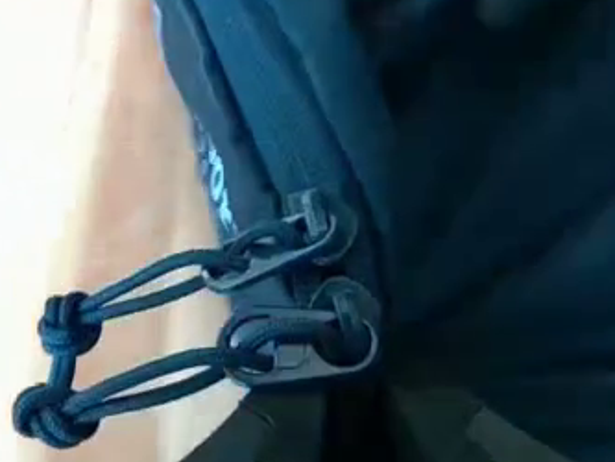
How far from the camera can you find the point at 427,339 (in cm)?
11.9

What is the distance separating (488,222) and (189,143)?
13.3cm

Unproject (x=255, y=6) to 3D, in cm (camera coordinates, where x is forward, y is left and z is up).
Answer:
(10.8, 0.9, 4.0)

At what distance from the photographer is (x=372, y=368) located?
8.5 centimetres

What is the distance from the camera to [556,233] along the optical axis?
0.415ft

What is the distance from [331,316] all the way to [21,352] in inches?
4.92

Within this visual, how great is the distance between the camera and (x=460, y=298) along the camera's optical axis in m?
0.12

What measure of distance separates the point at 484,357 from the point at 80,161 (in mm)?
163

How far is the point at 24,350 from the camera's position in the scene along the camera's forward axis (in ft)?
0.56

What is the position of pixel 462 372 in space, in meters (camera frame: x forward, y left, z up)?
(0.118, -0.030, -0.028)

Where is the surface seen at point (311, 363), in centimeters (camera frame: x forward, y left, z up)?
(8.5, 0.0, -1.9)

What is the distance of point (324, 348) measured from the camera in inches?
3.23

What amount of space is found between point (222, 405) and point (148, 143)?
10.9 cm

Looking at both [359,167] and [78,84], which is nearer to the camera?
[359,167]

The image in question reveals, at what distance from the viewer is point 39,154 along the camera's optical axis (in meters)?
0.22

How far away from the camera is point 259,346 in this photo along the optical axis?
0.267 feet

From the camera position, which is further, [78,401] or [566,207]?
[566,207]

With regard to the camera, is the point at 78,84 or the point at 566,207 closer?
the point at 566,207

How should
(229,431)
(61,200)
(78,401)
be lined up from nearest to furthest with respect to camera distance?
(229,431) → (78,401) → (61,200)

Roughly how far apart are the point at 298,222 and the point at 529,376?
6.1 cm

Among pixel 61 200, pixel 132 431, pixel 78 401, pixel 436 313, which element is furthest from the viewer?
pixel 61 200

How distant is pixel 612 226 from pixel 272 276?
0.255 ft

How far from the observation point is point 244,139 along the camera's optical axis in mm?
107
